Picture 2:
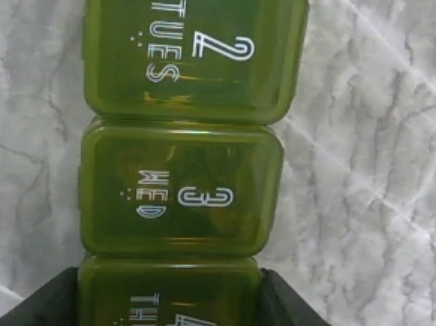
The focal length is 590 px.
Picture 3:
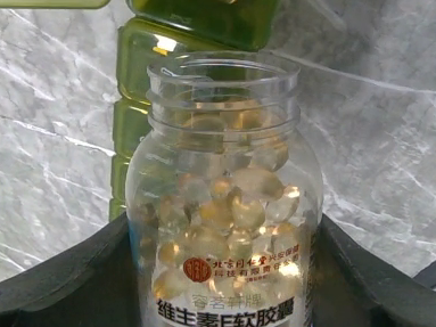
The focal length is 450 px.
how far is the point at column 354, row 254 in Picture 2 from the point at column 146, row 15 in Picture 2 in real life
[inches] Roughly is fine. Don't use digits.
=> Three inches
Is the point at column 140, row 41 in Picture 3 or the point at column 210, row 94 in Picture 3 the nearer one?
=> The point at column 210, row 94 in Picture 3
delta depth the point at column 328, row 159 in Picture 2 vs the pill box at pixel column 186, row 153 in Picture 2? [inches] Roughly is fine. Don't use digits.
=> One inch
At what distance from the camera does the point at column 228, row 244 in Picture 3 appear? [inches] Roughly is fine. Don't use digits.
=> Four inches
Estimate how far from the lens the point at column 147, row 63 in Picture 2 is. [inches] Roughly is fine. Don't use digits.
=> Four inches
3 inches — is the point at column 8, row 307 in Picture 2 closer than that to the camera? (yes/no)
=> No
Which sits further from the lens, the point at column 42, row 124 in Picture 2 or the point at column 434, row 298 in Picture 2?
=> The point at column 434, row 298 in Picture 2
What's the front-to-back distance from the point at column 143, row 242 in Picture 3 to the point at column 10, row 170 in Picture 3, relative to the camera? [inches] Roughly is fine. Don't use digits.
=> Five inches
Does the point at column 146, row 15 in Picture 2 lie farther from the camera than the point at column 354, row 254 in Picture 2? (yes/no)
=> No
